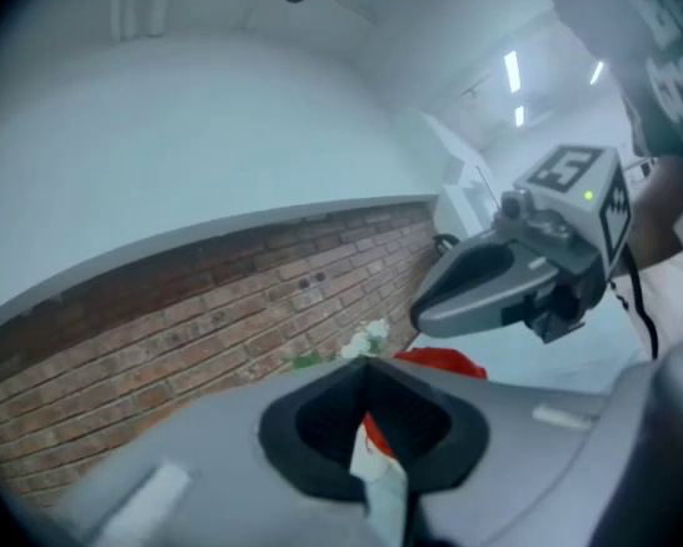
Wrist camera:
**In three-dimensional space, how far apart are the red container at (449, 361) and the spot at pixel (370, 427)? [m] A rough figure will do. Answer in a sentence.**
The vector from the red container at (449, 361) to the spot at pixel (370, 427) has a length of 0.17 metres.

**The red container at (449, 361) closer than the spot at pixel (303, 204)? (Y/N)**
Y.

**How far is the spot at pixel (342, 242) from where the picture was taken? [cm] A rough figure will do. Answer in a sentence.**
The distance between the lens and the spot at pixel (342, 242) is 80 centimetres.

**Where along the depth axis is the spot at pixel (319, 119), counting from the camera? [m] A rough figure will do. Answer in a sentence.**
From the lens, the spot at pixel (319, 119) is about 0.77 metres away.

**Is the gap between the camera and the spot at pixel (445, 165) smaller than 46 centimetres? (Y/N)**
N.

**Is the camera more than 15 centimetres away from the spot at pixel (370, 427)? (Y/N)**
Y.

